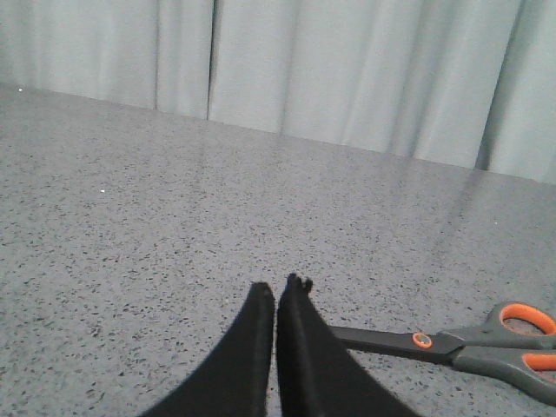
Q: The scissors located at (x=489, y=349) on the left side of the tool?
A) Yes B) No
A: B
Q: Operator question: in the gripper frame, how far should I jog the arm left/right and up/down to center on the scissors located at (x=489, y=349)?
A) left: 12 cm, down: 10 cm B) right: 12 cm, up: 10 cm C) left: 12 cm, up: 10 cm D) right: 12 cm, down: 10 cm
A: D
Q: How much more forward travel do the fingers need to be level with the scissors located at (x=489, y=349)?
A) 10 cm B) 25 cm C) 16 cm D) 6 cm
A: A
